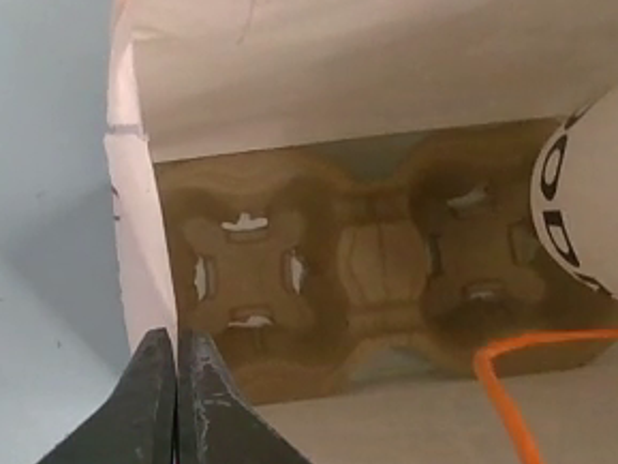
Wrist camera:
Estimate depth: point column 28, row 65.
~39 cm
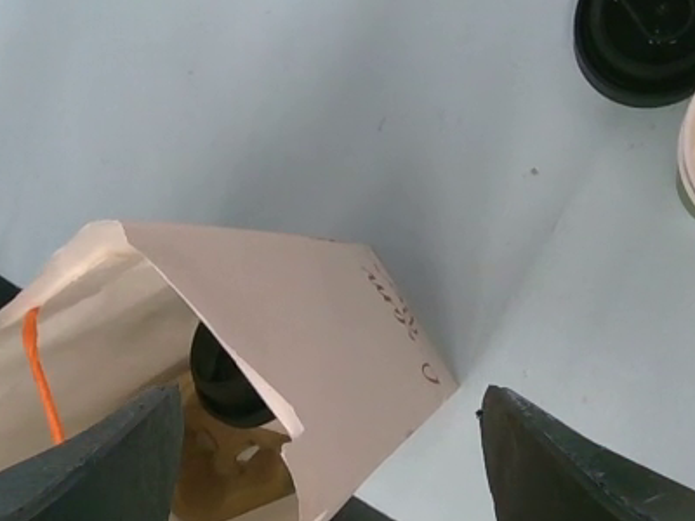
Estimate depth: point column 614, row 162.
~41 cm
